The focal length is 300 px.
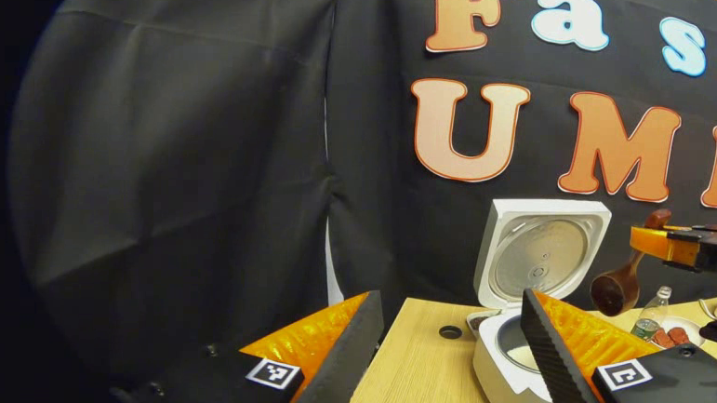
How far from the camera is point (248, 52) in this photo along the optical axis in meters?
0.606

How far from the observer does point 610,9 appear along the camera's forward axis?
1.467ft

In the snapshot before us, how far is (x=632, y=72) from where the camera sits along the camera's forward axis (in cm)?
47.2

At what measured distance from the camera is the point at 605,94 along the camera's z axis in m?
0.532

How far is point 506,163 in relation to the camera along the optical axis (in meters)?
0.713

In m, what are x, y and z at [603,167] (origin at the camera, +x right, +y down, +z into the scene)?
(0.630, -0.090, 0.578)

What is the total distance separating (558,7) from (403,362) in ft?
3.684

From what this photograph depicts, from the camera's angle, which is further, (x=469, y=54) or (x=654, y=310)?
(x=469, y=54)

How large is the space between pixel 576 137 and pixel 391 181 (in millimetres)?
571

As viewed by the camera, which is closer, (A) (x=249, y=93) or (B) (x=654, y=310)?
(B) (x=654, y=310)

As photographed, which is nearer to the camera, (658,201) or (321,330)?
(321,330)

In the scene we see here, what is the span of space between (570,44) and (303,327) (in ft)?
2.972

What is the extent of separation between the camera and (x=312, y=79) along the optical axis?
33.31 inches

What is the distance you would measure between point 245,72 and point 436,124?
1.774 ft

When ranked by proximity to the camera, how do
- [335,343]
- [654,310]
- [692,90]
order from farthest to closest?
[692,90] > [654,310] > [335,343]

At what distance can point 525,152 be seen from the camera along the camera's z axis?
0.678 m

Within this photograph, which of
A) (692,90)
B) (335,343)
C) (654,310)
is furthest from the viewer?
(692,90)

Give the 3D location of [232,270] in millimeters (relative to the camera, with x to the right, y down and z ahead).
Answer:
(-322, 191, 672)

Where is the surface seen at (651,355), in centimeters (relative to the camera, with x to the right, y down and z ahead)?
(8.1, 6.0, 4.5)

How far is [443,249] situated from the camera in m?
0.874

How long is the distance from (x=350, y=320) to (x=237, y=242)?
637mm

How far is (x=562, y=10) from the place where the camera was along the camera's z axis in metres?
0.528

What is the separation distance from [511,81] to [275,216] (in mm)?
765
